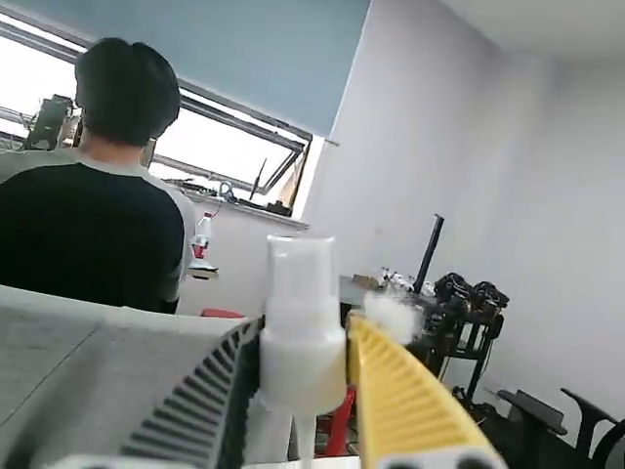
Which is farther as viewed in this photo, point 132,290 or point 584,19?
point 584,19

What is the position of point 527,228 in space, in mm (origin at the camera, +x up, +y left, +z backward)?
(39, -1238, -2561)

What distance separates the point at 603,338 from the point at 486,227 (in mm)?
910

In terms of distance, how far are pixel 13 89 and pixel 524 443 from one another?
2307 millimetres

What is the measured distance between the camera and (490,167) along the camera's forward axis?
2.732 m

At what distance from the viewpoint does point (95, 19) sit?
173.6 centimetres

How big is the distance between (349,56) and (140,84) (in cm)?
171.7

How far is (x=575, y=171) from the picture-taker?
2404 mm

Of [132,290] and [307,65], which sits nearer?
[132,290]

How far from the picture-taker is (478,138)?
276.5 cm

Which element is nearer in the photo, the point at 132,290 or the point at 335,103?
the point at 132,290

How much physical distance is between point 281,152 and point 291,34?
55.3 cm

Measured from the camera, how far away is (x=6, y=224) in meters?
0.660

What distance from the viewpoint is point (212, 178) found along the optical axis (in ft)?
7.025

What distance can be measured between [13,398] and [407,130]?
235.3 cm

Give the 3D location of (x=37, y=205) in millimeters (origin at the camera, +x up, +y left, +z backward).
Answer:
(45, 420, -674)

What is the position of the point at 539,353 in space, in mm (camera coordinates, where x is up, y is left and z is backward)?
(-628, -1199, -2352)

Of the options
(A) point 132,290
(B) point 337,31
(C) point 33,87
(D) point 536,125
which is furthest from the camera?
(D) point 536,125

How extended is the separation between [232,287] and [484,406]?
1557mm

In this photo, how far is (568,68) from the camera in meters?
2.571

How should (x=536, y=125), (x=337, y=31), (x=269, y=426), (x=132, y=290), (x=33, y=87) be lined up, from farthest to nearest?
(x=536, y=125) > (x=337, y=31) > (x=33, y=87) > (x=132, y=290) > (x=269, y=426)

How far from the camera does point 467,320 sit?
186.6 centimetres

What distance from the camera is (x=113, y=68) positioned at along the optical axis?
68.9cm
